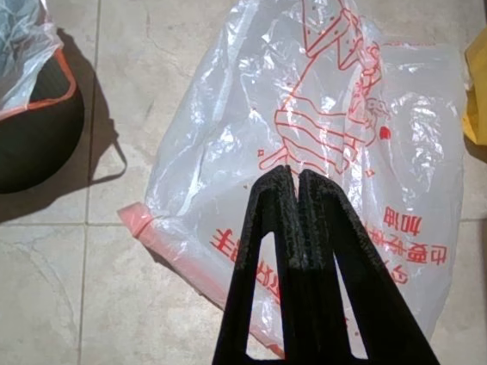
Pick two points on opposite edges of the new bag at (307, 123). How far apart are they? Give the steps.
Physical size: about 32.7 cm
Endpoints: (200, 65), (460, 207)
Apparent size = sqrt((460 - 200)^2 + (207 - 65)^2) = 296 px
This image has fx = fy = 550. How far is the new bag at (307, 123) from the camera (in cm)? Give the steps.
Depth = focal length * physical size / apparent size = 550 * 32.7 / 296 = 60.8 cm
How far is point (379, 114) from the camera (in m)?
0.595
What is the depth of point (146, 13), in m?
0.727
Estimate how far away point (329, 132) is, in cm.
62.1
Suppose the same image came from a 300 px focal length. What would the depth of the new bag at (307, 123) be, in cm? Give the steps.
Depth = focal length * physical size / apparent size = 300 * 32.7 / 296 = 33.1 cm
